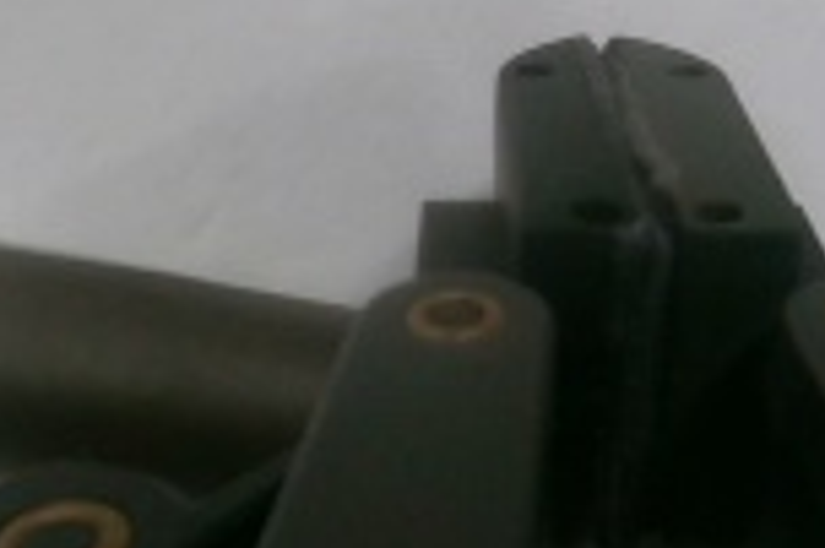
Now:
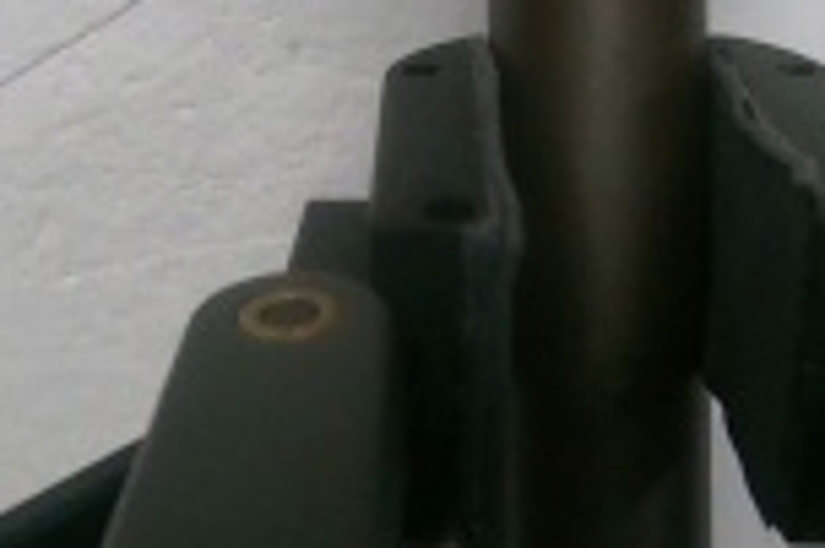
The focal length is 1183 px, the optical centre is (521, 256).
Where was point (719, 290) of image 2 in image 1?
moved
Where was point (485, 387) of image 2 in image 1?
on the gripper
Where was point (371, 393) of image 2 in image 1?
on the gripper
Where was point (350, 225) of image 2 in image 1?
on the gripper
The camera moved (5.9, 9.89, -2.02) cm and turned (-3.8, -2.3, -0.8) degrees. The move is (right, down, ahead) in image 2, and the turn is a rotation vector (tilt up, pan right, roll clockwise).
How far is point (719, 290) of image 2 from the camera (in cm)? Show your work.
Same point in image 1: it moved, so can't triangulate
Estimated depth ≈ 9.9 cm
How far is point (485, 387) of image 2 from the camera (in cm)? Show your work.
Same point in image 1: it moves with the camera, so can't triangulate
Estimated depth ≈ 8.4 cm
